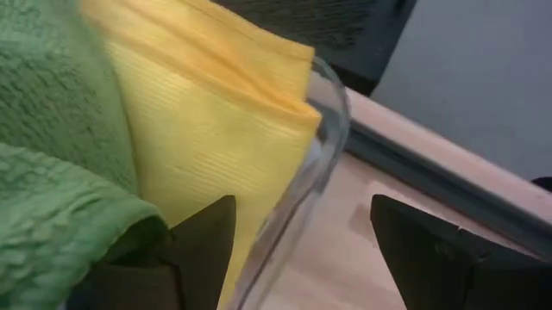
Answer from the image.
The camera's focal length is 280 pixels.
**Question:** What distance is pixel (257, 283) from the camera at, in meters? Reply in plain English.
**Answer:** The range from the camera to pixel (257, 283) is 0.208 m.

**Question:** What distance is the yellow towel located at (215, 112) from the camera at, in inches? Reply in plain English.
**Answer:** The yellow towel located at (215, 112) is at a depth of 4.8 in.

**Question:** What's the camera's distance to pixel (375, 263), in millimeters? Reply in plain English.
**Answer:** Pixel (375, 263) has a depth from the camera of 204 mm.

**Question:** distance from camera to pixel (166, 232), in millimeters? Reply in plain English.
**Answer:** The estimated depth of pixel (166, 232) from the camera is 72 mm.

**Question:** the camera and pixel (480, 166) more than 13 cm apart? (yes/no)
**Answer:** Yes

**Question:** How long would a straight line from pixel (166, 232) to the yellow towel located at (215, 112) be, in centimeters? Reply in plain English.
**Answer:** Straight-line distance, pixel (166, 232) to the yellow towel located at (215, 112): 6.5 cm.

